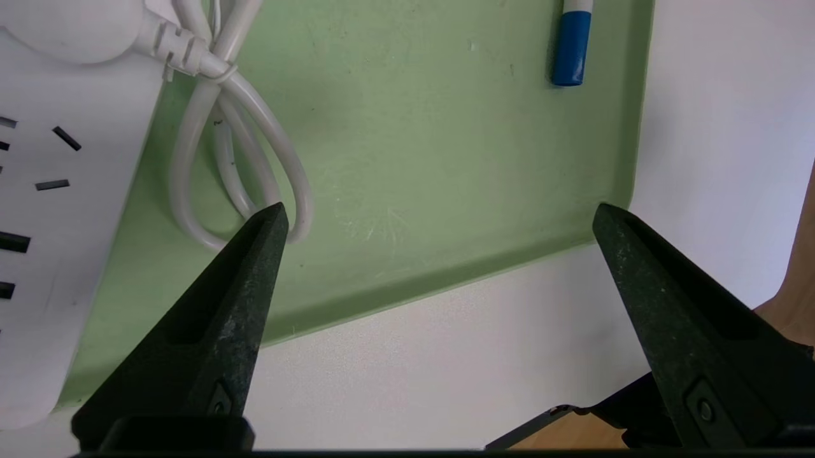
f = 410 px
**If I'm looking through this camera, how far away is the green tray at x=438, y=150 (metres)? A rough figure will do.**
About 0.21 meters

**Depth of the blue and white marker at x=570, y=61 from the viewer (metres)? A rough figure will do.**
About 0.23 meters

